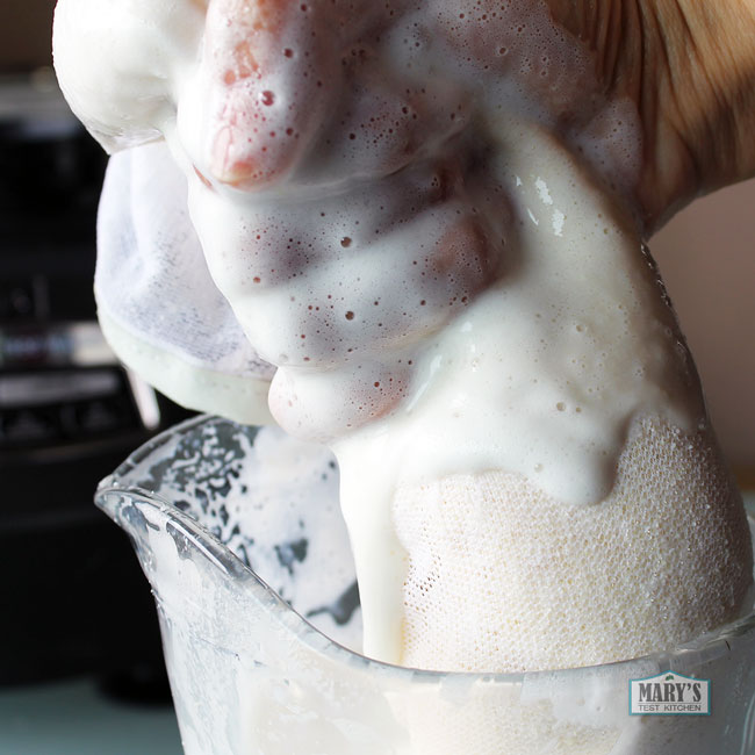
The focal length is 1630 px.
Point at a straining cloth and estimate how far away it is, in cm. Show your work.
Location: (171, 294)
Edge pixels: (113, 157), (222, 415)
Size in the image = sqrt((222 - 113)**2 + (415 - 157)**2) = 280 px
Actual size ~ 7.5 cm
Depth = focal length * actual size / size in the image = 1630 * 7.5 / 280 = 43.7 cm
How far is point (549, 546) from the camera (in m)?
0.360
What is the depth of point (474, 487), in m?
0.361
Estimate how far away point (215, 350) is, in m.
0.433
